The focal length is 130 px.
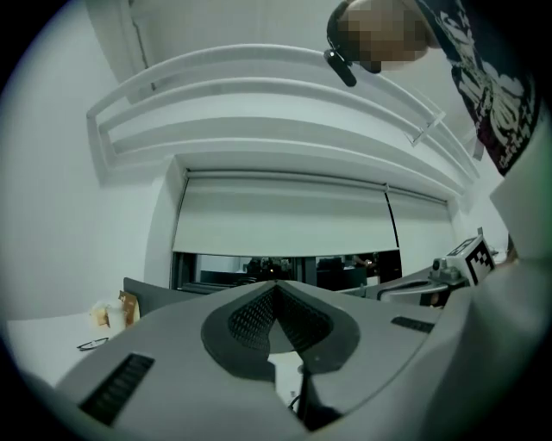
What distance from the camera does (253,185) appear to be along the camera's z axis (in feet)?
2.948

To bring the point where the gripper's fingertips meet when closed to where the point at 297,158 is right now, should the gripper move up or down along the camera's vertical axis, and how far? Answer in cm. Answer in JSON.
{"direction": "up", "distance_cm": 45.2}

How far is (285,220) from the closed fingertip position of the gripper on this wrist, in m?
0.734

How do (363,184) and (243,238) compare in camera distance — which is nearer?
(243,238)

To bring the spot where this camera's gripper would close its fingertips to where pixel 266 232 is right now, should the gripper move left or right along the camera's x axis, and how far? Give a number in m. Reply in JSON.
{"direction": "left", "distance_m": 0.057}

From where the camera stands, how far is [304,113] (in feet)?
2.350

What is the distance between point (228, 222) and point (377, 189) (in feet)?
4.155

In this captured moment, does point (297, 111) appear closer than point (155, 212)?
No

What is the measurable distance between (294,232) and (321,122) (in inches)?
30.11

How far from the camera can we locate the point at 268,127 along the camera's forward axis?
75.9 centimetres

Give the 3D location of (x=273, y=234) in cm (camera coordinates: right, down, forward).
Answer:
(-0.6, 9.7, 80.3)

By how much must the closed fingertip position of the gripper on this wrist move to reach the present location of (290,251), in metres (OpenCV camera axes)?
(0.086, 0.142, 0.670)

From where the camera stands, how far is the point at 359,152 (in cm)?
88.7

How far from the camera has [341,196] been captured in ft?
3.062

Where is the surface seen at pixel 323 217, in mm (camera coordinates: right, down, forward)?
(332, -12, 866)

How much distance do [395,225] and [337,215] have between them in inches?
24.35

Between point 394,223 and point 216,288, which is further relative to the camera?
point 394,223

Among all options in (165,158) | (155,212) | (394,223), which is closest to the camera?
(155,212)

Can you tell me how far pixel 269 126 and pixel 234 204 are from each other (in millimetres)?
578

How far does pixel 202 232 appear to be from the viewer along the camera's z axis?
769mm

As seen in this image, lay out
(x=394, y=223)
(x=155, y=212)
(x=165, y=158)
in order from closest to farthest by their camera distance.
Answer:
1. (x=155, y=212)
2. (x=165, y=158)
3. (x=394, y=223)

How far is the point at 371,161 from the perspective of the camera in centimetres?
81.6

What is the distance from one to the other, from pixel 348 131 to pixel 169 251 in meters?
1.478

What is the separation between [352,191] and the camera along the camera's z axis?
96.0 cm

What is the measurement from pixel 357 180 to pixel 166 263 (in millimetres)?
1538

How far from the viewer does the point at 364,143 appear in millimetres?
814

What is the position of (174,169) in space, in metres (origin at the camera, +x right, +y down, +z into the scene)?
(-0.675, -0.338, 0.720)
